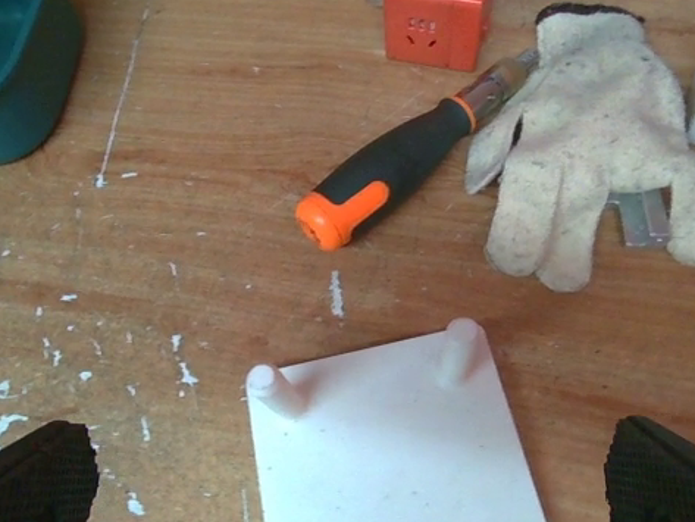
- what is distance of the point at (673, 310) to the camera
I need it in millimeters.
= 292
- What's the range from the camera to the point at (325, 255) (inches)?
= 12.7
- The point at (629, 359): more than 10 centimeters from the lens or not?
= Yep
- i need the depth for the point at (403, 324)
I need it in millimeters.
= 302
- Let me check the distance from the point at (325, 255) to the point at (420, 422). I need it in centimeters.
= 10.8
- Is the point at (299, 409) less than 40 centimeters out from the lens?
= Yep
